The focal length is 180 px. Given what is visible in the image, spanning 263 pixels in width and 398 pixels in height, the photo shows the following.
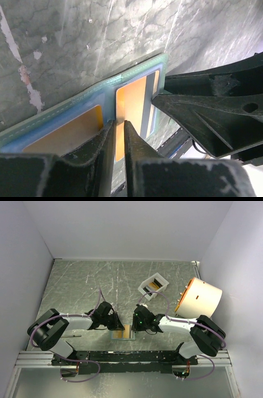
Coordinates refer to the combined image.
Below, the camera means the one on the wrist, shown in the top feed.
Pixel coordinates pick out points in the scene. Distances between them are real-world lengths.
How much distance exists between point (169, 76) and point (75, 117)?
0.108 metres

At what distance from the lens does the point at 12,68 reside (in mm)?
85

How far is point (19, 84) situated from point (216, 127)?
149 millimetres

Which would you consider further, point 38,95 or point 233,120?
point 233,120

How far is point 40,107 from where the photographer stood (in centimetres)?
10.5

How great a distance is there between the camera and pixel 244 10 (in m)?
0.293

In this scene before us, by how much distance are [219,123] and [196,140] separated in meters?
0.029

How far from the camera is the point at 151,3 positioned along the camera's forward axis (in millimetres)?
135

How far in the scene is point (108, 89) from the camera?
0.134m

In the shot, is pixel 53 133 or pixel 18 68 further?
pixel 53 133

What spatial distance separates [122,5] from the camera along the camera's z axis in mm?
116

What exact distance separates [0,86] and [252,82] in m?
0.180

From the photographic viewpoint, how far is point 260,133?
0.133 m

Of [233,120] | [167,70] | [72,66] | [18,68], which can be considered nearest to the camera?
[18,68]

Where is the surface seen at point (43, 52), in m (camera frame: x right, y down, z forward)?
(-0.046, -0.024, 0.092)

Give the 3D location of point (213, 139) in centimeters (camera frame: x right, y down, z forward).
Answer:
(7.6, 3.9, 16.9)

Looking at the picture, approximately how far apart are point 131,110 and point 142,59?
46 millimetres

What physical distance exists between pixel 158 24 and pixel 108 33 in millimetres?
55

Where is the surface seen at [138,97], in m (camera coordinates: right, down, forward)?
(0.006, -0.001, 0.163)

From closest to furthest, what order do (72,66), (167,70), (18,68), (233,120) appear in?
(18,68), (72,66), (233,120), (167,70)

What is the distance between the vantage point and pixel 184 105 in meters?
0.159

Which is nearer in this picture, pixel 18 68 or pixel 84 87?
pixel 18 68

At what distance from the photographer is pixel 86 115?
0.125 meters
